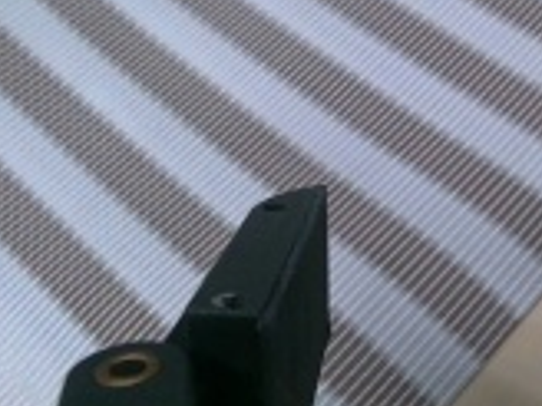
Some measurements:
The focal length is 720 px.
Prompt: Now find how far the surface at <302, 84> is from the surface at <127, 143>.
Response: approx. 4.2 cm

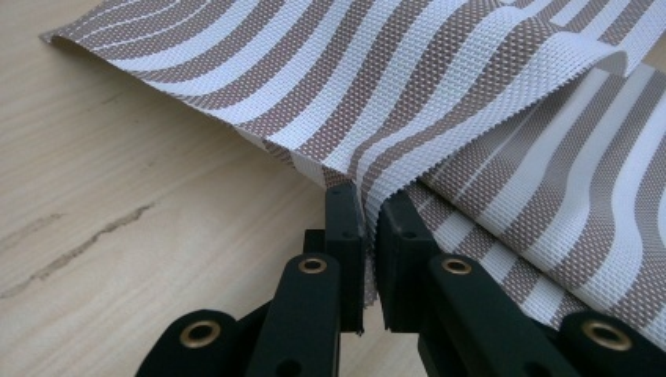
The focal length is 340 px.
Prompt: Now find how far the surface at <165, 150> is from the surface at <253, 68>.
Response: approx. 6.7 cm

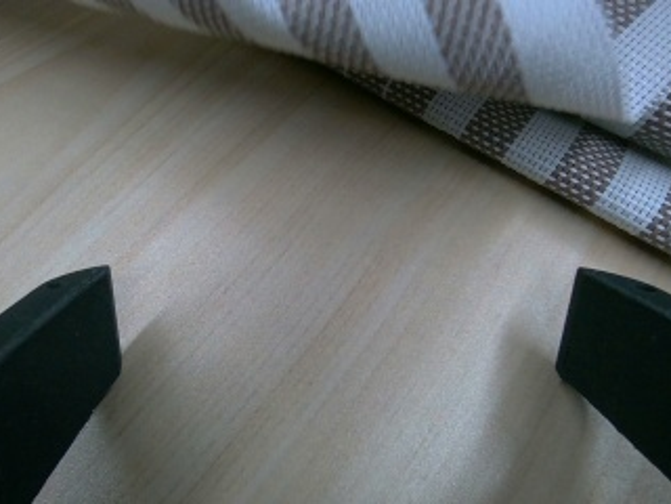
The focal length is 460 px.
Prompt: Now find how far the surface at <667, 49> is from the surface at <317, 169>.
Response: approx. 8.1 cm

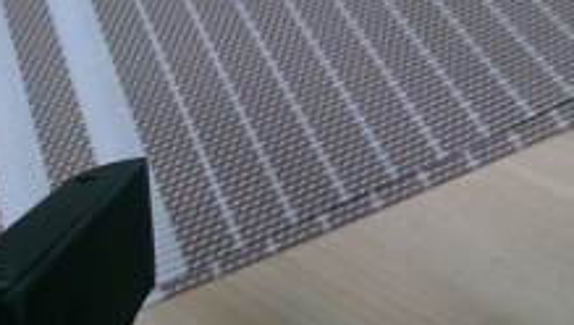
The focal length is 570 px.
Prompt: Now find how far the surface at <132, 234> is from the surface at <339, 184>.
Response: approx. 6.2 cm

